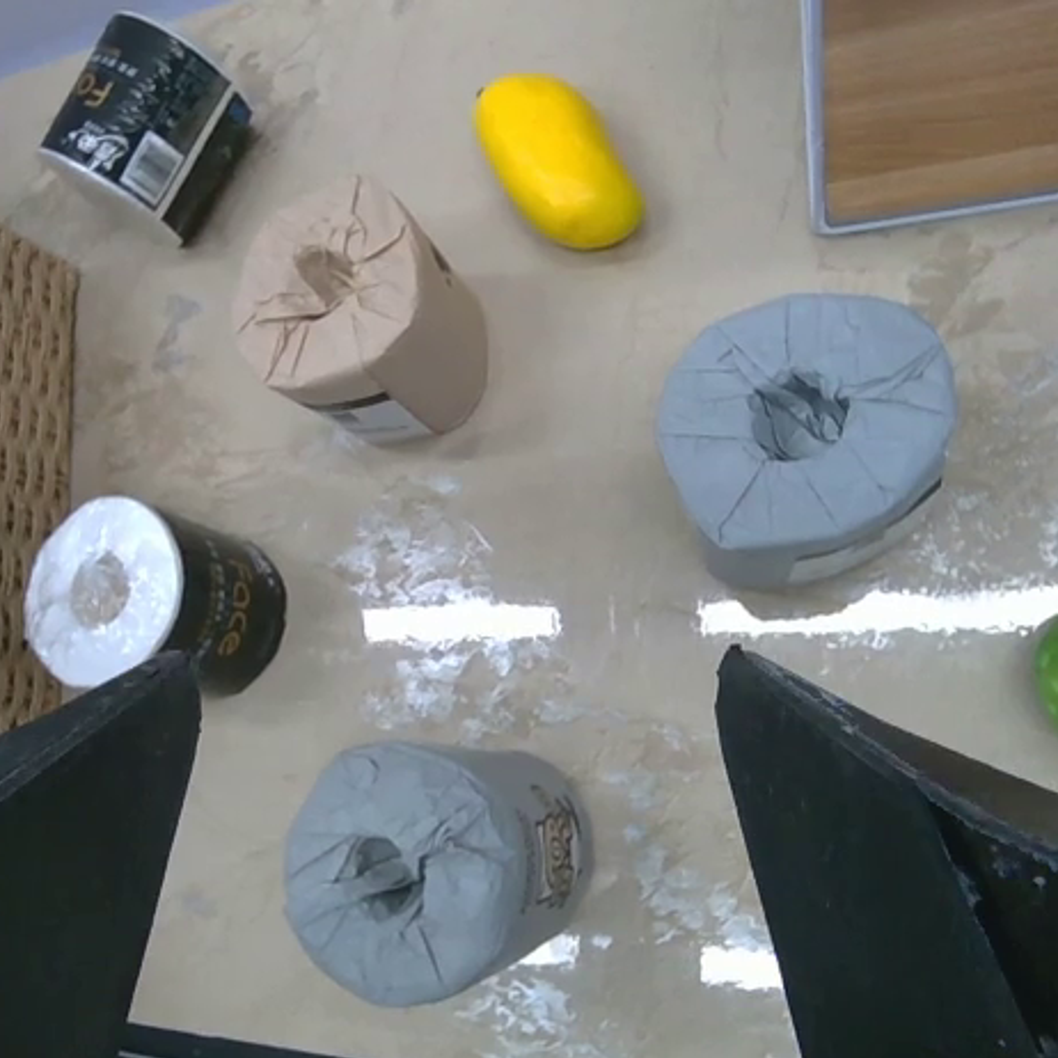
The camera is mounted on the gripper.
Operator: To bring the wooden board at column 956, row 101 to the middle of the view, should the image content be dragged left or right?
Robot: left
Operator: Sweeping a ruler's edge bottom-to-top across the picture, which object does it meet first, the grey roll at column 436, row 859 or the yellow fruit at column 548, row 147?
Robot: the grey roll
